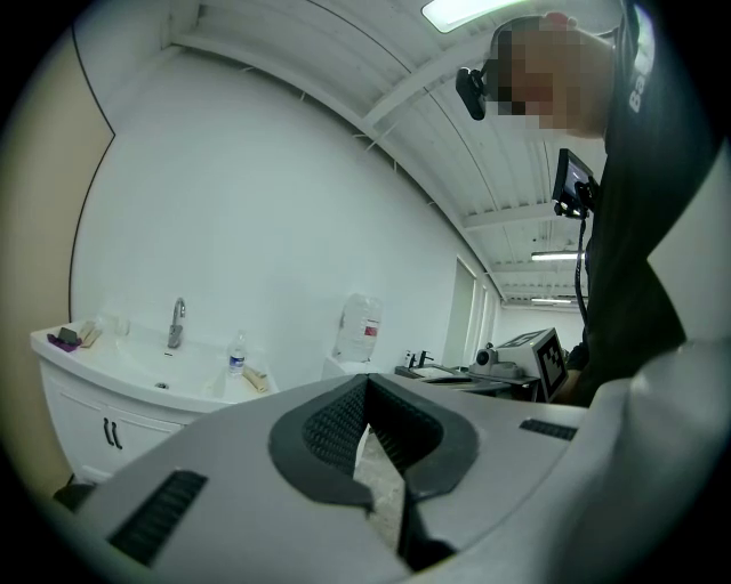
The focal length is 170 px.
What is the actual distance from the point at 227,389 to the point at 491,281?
495.4cm

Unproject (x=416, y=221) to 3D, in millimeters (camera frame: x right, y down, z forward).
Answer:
(589, -805, 1833)

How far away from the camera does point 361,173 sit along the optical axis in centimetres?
135.7

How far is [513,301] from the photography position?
3.74m

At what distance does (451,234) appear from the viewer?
7.932ft

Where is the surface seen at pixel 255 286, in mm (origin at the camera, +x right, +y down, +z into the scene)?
(-630, -32, 898)

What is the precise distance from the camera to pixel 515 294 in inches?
140.96

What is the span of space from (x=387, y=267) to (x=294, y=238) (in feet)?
2.78

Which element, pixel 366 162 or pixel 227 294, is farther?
pixel 366 162

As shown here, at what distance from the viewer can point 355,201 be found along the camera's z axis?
132.3 centimetres

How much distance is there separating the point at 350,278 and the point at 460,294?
2344mm

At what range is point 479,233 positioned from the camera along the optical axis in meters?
2.52

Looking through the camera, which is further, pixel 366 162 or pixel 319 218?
pixel 366 162

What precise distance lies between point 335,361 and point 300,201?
1.11 meters

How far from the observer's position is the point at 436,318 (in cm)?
210.4

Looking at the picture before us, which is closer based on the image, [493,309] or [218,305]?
[218,305]

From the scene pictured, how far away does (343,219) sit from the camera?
125.3cm

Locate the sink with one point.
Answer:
(147, 376)
